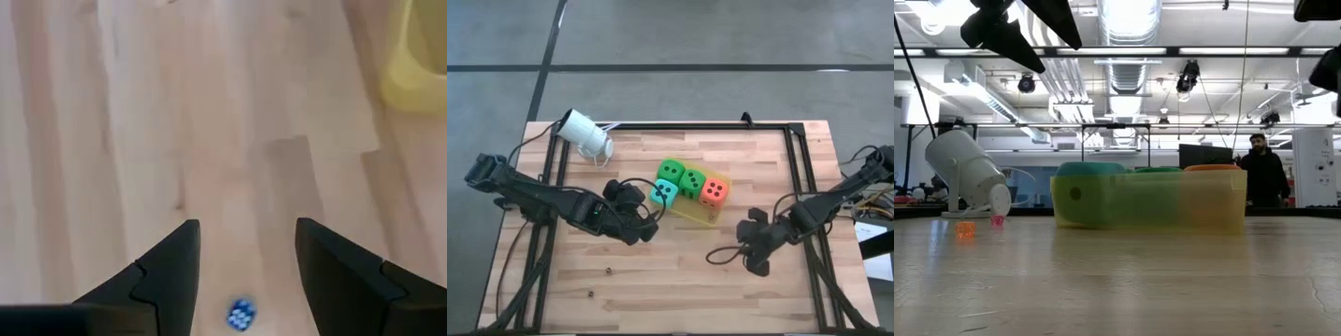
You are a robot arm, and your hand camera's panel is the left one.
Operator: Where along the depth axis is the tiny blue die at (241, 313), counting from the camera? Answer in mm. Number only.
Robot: 199
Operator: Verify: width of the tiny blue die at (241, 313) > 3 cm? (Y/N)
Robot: N
